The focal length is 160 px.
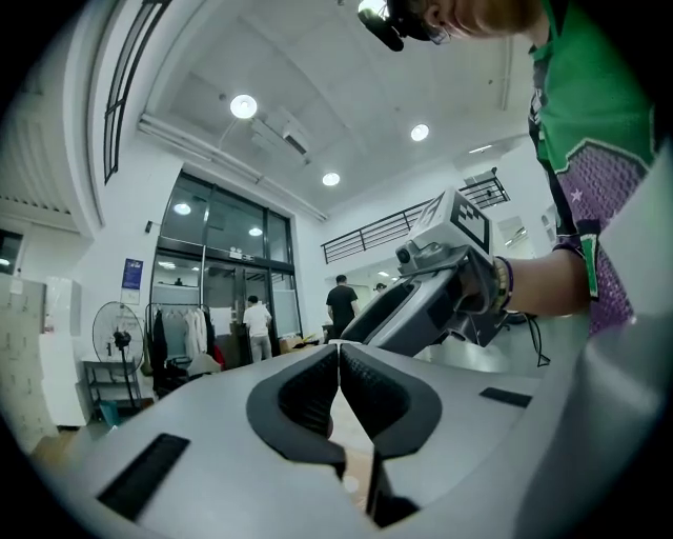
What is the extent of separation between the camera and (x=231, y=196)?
367.9cm

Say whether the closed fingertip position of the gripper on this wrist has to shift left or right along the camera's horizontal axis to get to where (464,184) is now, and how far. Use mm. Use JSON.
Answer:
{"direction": "right", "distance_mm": 4071}

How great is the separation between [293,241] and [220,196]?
2.546 m

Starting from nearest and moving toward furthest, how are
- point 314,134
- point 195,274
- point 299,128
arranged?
point 195,274 → point 299,128 → point 314,134

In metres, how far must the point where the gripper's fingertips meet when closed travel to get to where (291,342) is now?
3.987

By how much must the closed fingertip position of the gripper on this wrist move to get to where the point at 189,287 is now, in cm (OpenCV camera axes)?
(-276.6, 33.3, 225.1)

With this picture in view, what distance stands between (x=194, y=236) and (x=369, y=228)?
16.192 feet

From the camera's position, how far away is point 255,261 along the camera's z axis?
3755 mm

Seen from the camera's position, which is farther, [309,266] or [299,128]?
[309,266]

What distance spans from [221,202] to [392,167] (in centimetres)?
577.7

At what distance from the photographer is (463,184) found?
3.931 m

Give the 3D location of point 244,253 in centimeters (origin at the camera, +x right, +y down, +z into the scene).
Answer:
(-232.7, -36.3, 370.5)

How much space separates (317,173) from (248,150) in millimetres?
2402

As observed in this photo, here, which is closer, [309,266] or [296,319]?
[296,319]

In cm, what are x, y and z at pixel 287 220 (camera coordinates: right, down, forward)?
(-171.1, -165.5, 534.9)

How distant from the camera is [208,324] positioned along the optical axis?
2.084 m

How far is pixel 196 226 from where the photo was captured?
2724 millimetres

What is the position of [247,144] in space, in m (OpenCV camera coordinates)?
(-2.477, -3.439, 3.454)

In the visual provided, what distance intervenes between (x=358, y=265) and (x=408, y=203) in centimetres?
265.7

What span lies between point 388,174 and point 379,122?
208.8 centimetres

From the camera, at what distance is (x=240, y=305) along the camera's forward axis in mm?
3191

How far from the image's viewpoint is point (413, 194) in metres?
4.708

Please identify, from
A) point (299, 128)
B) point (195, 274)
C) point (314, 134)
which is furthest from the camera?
point (314, 134)

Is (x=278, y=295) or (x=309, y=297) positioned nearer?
(x=278, y=295)

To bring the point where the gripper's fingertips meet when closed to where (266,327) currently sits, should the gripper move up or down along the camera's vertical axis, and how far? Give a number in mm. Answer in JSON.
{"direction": "down", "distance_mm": 1309}

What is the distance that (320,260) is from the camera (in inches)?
228.63

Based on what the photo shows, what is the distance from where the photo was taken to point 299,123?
3012mm
